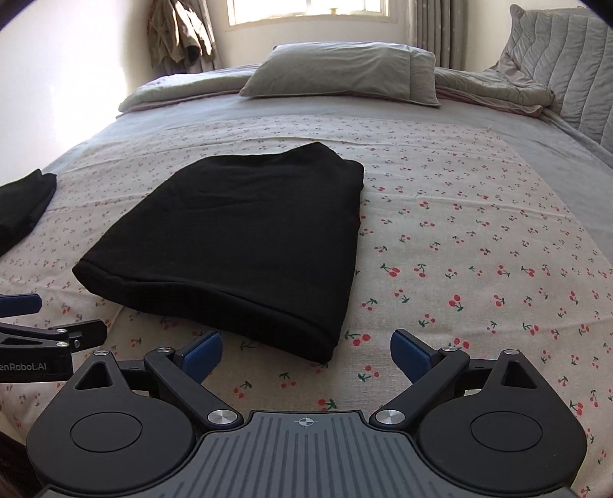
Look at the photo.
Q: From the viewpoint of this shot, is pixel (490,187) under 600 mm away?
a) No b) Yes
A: b
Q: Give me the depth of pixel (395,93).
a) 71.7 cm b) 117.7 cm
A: a
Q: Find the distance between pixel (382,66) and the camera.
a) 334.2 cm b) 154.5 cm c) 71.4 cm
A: c
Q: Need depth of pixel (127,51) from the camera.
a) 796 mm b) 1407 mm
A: b
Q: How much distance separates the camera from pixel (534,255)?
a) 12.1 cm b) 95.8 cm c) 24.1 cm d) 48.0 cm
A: c
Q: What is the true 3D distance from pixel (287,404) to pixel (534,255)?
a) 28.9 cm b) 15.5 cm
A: a
